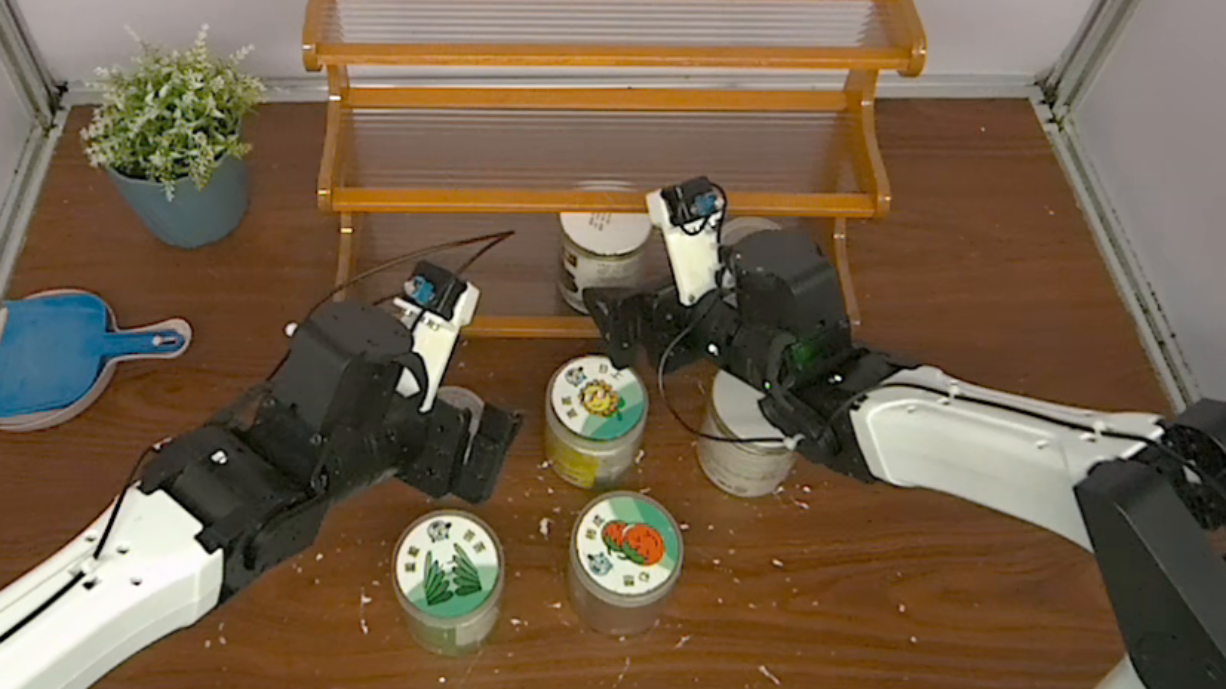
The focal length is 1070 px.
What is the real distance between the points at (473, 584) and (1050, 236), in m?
0.733
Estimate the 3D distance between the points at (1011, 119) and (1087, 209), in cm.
13.1
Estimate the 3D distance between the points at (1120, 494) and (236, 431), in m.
0.453
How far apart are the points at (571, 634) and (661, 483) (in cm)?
15.2
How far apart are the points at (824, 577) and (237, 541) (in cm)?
54.1
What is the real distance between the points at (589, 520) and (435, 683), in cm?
17.5
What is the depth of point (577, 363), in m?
0.908
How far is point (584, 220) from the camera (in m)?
0.975
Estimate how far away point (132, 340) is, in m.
1.008
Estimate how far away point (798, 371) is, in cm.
71.6
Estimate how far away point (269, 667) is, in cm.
84.0
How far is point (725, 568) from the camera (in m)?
0.884
